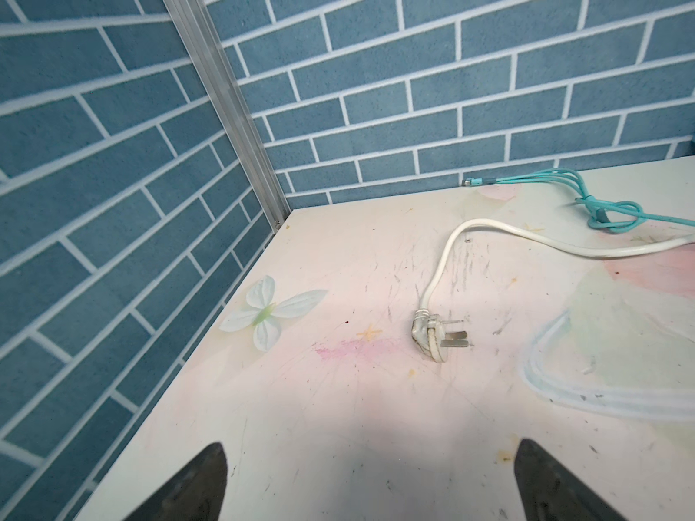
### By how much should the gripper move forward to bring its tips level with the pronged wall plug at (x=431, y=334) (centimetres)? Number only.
12.9

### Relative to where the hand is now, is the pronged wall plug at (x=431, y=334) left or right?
right

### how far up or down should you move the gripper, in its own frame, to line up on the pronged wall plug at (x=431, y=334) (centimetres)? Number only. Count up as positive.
-5.6

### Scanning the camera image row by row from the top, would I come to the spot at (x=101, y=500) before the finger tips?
no

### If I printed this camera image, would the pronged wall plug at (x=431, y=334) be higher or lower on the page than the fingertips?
higher

